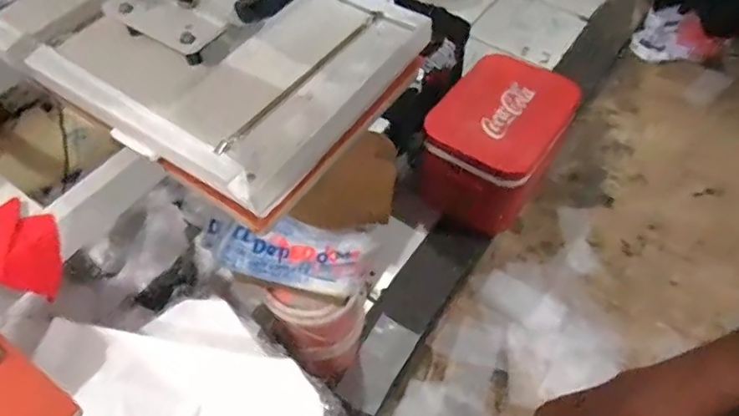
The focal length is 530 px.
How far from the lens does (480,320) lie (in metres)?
1.60

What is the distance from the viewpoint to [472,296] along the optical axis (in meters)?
1.63

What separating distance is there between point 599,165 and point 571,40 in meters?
0.79

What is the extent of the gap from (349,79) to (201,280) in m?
0.80

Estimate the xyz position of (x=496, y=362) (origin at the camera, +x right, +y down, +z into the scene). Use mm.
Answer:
(370, 448, 1544)

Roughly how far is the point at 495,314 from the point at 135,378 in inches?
43.19

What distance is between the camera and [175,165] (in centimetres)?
72.8

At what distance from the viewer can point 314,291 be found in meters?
1.06

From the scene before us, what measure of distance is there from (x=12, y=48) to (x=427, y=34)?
0.65 meters

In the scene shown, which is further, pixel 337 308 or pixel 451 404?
pixel 451 404

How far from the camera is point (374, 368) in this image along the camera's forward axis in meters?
1.45

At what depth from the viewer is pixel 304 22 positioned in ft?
2.62

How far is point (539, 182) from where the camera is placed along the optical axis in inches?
72.27

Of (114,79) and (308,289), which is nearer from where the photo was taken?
(114,79)

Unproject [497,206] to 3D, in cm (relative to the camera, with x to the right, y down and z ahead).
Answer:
(41.7, -0.4, 172.8)

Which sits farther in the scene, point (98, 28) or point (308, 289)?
point (308, 289)

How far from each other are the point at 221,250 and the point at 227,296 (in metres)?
0.48

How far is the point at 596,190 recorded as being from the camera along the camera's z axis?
6.262ft

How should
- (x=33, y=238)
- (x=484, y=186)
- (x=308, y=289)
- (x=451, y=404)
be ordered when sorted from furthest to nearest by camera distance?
1. (x=484, y=186)
2. (x=451, y=404)
3. (x=308, y=289)
4. (x=33, y=238)

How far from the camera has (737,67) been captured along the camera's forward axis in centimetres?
240.8

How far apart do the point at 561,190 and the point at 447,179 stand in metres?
0.49

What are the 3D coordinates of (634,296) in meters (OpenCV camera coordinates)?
(0.828, 0.278, 1.659)

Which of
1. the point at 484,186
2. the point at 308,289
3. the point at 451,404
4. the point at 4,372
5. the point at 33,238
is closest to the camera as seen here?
the point at 4,372
